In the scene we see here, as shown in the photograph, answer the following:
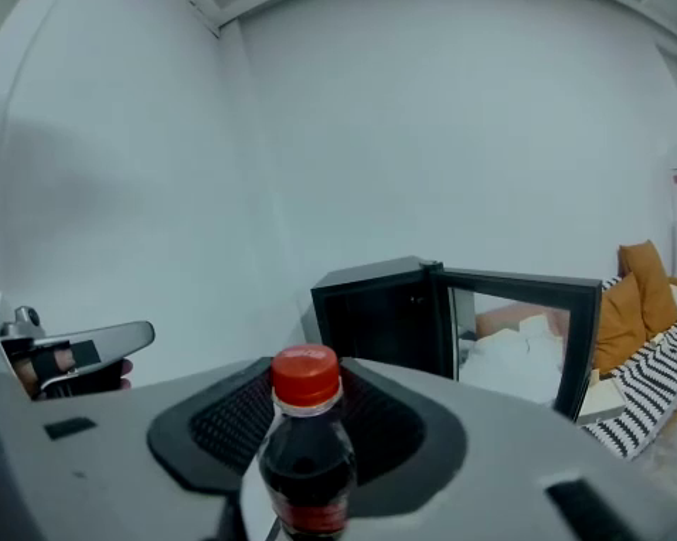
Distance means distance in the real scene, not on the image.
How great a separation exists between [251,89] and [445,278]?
4.342 feet

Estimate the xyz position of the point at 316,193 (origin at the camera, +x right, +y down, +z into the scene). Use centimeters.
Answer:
(-9.5, -35.4, 93.7)

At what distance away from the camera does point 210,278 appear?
0.660 m

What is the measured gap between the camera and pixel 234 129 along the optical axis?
3.020 ft

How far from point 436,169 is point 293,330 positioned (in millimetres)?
987

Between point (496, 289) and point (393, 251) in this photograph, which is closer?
point (496, 289)

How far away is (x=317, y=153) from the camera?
0.915 metres

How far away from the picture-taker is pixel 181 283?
53.5cm

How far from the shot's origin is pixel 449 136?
83.5 cm

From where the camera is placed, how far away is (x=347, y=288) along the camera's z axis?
640 mm

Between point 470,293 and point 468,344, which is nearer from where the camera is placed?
point 470,293

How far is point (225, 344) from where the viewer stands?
0.673 metres

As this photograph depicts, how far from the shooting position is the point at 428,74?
795 mm

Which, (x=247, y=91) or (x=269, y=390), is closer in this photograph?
(x=269, y=390)

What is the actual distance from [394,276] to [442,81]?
1011 mm

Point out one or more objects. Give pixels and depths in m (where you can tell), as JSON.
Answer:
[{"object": "drink", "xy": [308, 466]}, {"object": "red cap", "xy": [305, 378], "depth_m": 0.093}]

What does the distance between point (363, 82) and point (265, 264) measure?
1.023m

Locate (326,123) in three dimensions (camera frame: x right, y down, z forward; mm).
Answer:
(-40, -698, 892)
